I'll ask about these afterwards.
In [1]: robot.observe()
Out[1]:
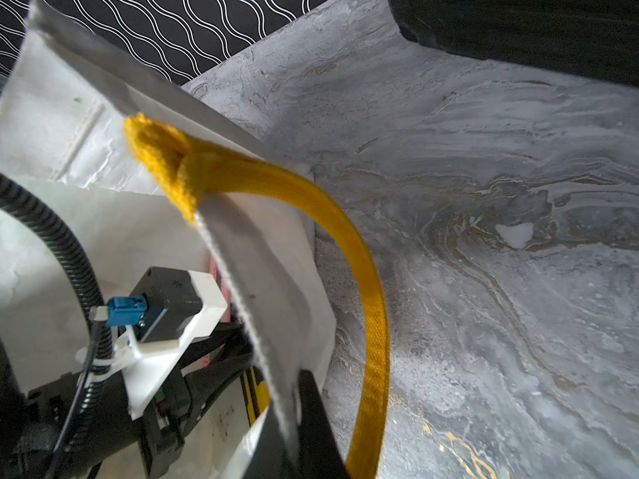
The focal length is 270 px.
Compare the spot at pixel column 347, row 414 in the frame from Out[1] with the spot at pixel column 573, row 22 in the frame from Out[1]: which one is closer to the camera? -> spot at pixel column 573, row 22 in the frame from Out[1]
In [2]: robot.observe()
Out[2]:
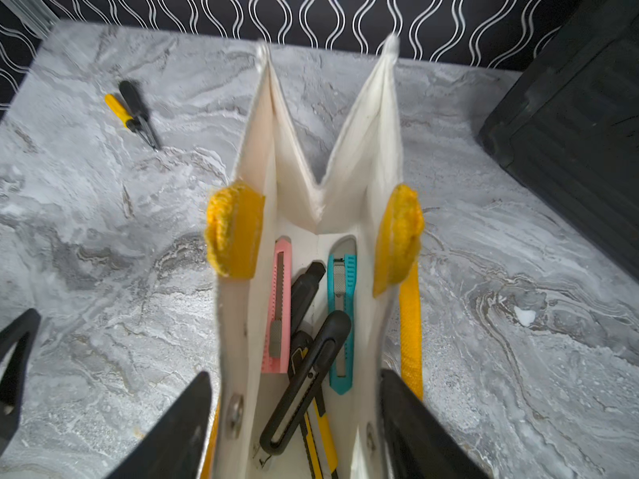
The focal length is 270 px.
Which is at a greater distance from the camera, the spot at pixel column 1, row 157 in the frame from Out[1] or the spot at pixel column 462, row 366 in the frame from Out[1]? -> spot at pixel column 462, row 366 in the frame from Out[1]
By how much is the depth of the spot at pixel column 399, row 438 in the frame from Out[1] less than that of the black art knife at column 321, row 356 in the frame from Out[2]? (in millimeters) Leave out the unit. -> 59
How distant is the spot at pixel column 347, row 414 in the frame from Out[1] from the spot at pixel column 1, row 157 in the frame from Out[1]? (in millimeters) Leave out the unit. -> 286
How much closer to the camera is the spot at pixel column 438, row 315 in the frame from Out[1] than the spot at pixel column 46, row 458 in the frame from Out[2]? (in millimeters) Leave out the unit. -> 60
